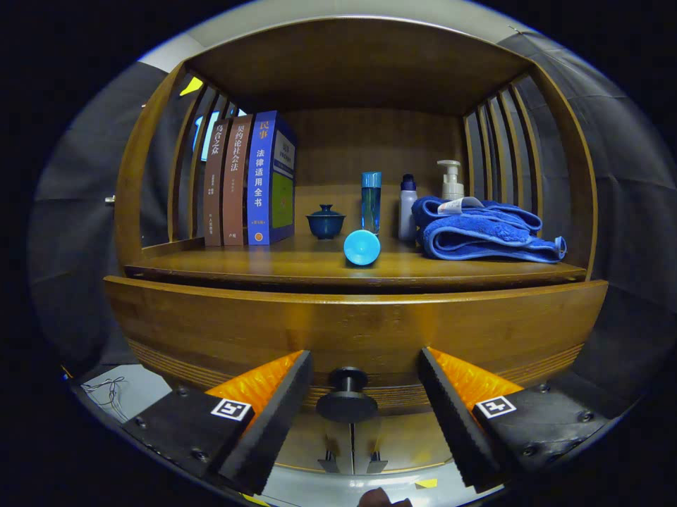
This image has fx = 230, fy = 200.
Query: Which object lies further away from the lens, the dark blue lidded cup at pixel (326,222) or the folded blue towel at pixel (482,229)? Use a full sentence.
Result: Comparing how far the dark blue lidded cup at pixel (326,222) and the folded blue towel at pixel (482,229) are from the camera, the farther is the dark blue lidded cup.
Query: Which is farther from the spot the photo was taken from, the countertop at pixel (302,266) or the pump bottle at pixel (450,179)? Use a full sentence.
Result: Of the countertop at pixel (302,266) and the pump bottle at pixel (450,179), the one sitting further away is the pump bottle.
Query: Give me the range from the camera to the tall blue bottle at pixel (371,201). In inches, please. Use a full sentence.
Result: The camera is separated from the tall blue bottle at pixel (371,201) by 15.9 inches.
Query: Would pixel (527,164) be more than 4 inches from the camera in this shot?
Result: Yes.
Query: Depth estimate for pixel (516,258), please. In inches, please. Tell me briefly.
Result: The range from the camera to pixel (516,258) is 8.2 inches.
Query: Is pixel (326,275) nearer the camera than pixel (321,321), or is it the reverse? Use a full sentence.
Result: Comparing how far pixel (326,275) and pixel (321,321) are from the camera, the nearer is pixel (321,321).
